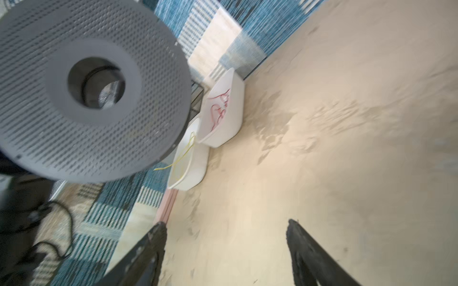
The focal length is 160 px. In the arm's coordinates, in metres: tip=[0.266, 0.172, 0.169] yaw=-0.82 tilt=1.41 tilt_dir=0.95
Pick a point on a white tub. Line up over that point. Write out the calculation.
White tub: at (195, 170)
Where the gripper would land: (346, 273)
Error right in the image ≈ -0.263 m
Error up in the image ≈ 0.260 m
Image right, in the arm's axes = (cos(yaw), sin(yaw)) = (cos(-0.82), sin(-0.82)) = (0.682, -0.731)
Image up, in the arm's axes = (-sin(yaw), cos(yaw)) = (0.731, 0.682)
Move = error right · image right + error up · image up = -0.263 · (0.682, -0.731) + 0.260 · (0.731, 0.682) = (0.011, 0.370) m
New position = tip + move = (0.266, 0.172) + (0.011, 0.370) = (0.277, 0.542) m
Distance to move = √(0.011² + 0.370²) = 0.370 m
Lined up to begin with (within 0.02 m)? 0.370 ≥ 0.02, so no
